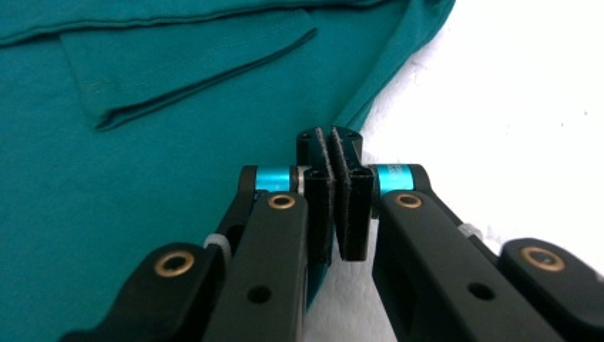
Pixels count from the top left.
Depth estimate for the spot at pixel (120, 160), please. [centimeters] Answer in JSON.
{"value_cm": 11.0}
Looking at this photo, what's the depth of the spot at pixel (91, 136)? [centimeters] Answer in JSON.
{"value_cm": 12.6}
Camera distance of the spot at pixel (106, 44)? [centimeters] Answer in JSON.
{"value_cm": 14.2}
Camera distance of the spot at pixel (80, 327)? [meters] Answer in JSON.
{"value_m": 0.090}
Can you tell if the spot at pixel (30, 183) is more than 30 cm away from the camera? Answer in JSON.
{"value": false}
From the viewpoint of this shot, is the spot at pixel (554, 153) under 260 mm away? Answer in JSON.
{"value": true}
